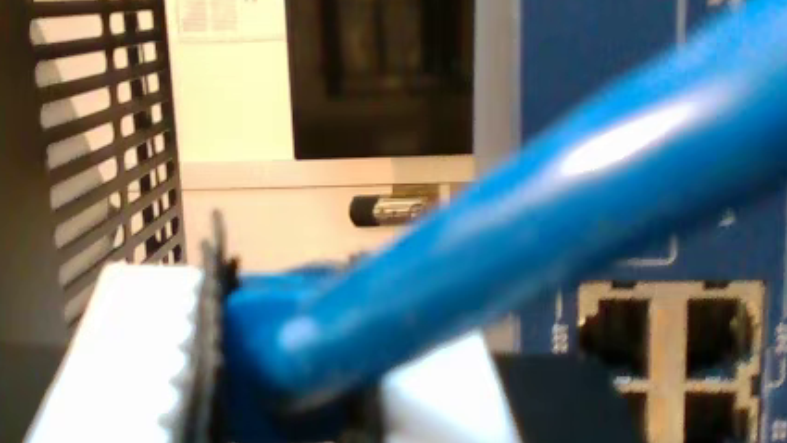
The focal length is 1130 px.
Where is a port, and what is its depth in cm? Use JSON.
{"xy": [612, 336], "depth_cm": 17.2}
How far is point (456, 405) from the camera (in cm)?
8.6
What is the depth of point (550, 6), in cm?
15.9
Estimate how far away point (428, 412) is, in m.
0.085
